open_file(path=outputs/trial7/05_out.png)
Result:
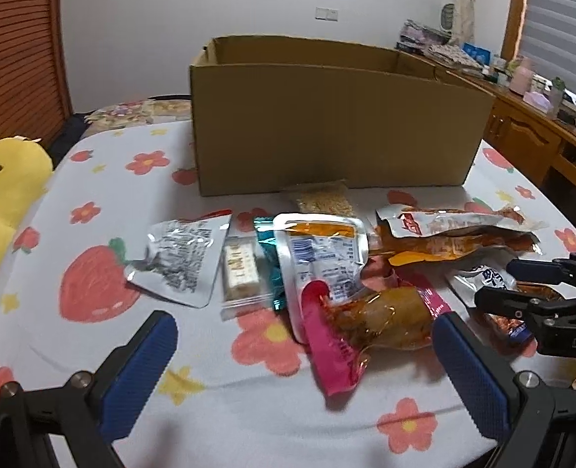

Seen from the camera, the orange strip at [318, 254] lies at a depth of 19.5 centimetres.
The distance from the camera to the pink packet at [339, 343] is 16.1 centimetres.
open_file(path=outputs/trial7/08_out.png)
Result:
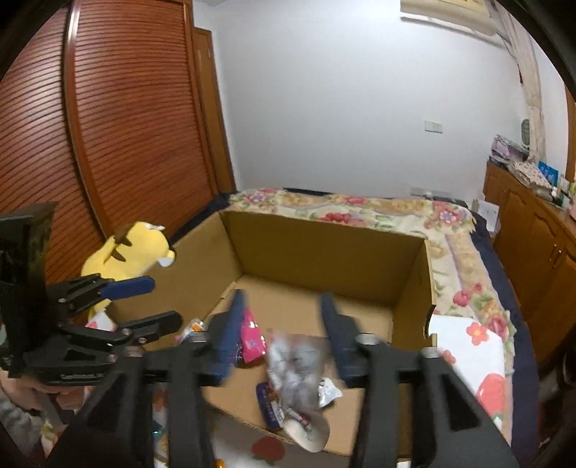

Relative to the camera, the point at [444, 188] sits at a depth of 156.3 centimetres.
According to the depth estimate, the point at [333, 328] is 8.8 centimetres from the camera.
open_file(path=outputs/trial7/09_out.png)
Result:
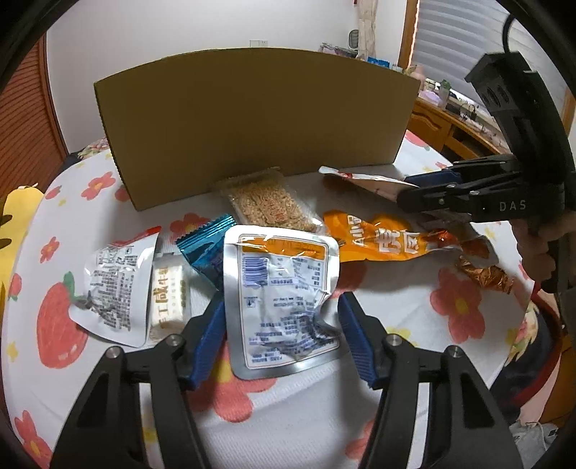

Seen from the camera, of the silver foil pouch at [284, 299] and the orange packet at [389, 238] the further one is the orange packet.
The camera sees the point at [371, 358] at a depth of 6.7 centimetres.
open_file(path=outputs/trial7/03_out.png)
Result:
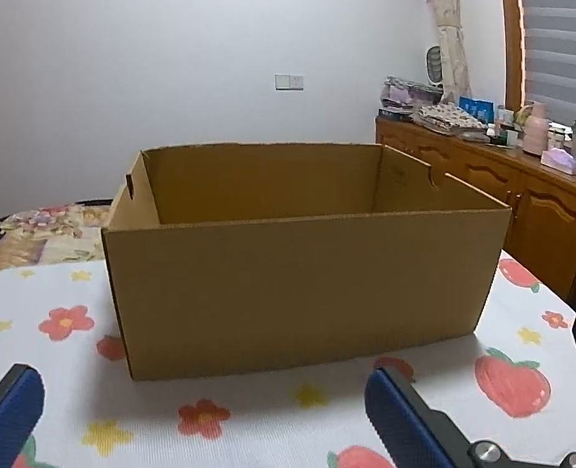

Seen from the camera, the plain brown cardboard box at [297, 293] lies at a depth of 24.7 centimetres.
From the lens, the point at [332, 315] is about 26.4 centimetres away.
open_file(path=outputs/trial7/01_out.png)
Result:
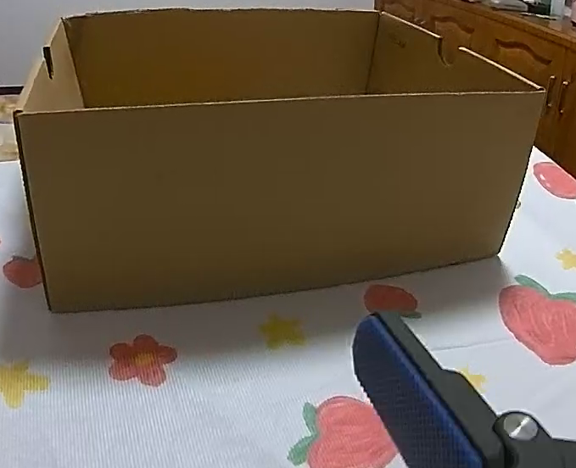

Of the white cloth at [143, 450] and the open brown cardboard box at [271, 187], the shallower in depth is the white cloth.
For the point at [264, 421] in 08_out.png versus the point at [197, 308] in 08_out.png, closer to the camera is the point at [264, 421] in 08_out.png.
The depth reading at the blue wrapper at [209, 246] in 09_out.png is 11.9 centimetres.
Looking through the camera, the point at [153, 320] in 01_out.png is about 27.7 centimetres away.
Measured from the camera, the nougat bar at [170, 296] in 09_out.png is 10.8 centimetres away.
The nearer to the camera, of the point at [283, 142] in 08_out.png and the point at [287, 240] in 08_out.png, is the point at [287, 240] in 08_out.png.
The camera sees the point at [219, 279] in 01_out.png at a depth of 28.6 centimetres.
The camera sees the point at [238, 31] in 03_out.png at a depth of 188.5 centimetres.
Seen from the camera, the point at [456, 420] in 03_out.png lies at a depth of 23.3 centimetres.
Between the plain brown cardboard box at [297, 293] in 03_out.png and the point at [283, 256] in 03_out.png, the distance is 3.1 centimetres.
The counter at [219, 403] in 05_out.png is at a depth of 14.6 centimetres.
